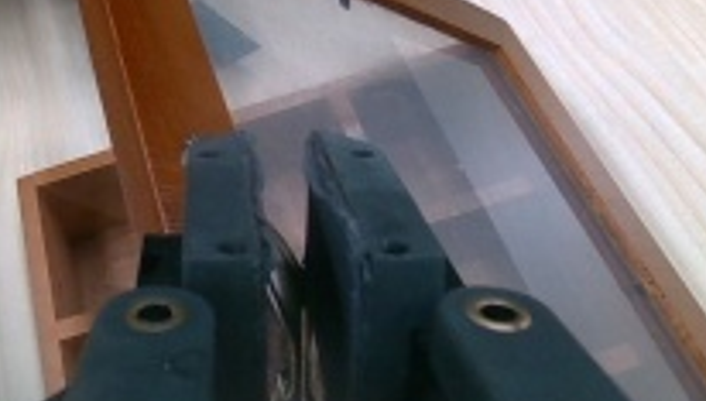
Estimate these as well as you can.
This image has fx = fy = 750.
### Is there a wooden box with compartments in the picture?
Yes, there is a wooden box with compartments behind the gripper.

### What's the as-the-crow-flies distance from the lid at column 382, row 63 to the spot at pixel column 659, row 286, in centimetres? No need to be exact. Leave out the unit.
12

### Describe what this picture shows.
A dark gripper with two jaws is in front of a wooden compartment box with a clear, wood-framed panel, on a pale wood-grain surface.

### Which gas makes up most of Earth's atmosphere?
Nitrogen

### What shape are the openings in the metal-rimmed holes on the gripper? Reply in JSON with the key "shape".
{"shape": "round"}

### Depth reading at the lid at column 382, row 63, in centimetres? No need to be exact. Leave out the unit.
26

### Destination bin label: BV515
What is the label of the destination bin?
BV515

